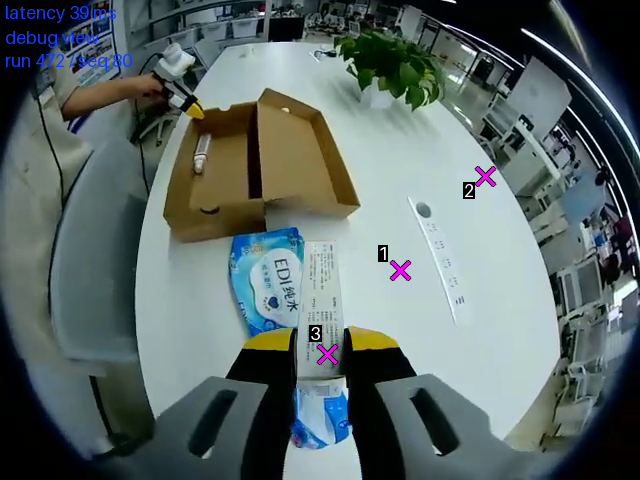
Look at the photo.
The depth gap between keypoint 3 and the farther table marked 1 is 25.4 centimeters.
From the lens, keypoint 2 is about 56.7 centimeters away.
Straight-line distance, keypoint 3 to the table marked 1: 28.9 centimeters.
